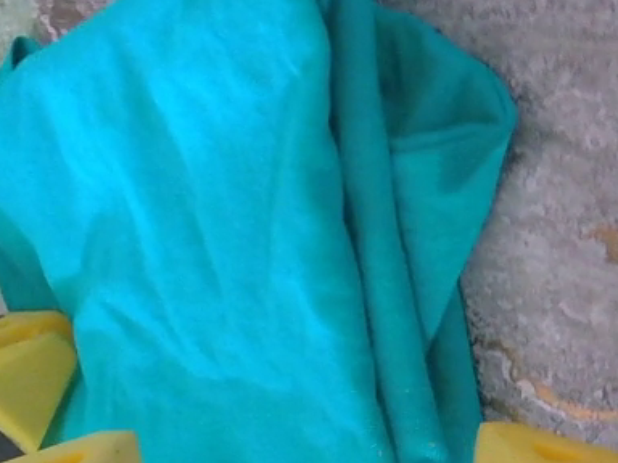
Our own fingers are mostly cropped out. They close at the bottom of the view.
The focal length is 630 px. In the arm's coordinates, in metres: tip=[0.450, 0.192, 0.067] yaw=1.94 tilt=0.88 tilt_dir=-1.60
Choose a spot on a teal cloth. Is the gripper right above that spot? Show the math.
Teal cloth: at (240, 174)
Spot straight below the gripper: (442, 393)
Error right in the picture ~ -0.037 m
Error up in the picture ~ 0.040 m
Picture right, in the arm's axes = (cos(yaw), sin(yaw)) = (cos(1.94), sin(1.94)) = (-0.361, 0.933)
Picture up, in the arm's axes = (-sin(yaw), cos(yaw)) = (-0.933, -0.361)
Move = error right * picture right + error up * picture up = -0.037 * (-0.361, 0.933) + 0.040 * (-0.933, -0.361) = (-0.024, -0.049) m
Target = tip + move = (0.450, 0.192) + (-0.024, -0.049) = (0.426, 0.143) m
Length of the move = sqrt((-0.024)**2 + (-0.049)**2) = 0.055 m
Lined up (within 0.02 m)? 0.055 >= 0.02, so no
